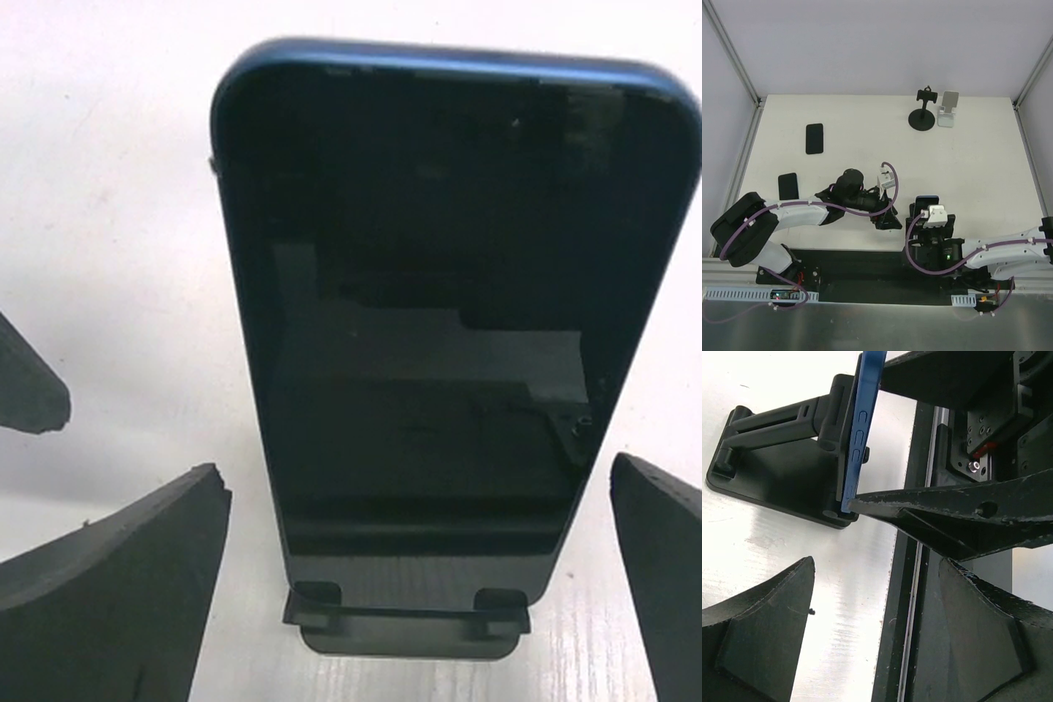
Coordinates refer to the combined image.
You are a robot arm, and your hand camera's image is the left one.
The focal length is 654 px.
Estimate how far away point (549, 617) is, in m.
0.21
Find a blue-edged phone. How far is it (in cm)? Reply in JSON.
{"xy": [450, 324], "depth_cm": 11.5}
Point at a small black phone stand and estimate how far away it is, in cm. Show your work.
Position in the image: (408, 620)
Edges: (284, 616), (528, 627)
Apparent size = √((528 − 284)² + (627 − 616)²) = 244 px
Physical size ≈ 6.9 cm
Depth = focal length × physical size / apparent size = 654 × 6.9 / 244 = 18.5 cm
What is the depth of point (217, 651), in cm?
20.7
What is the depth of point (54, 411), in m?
0.16
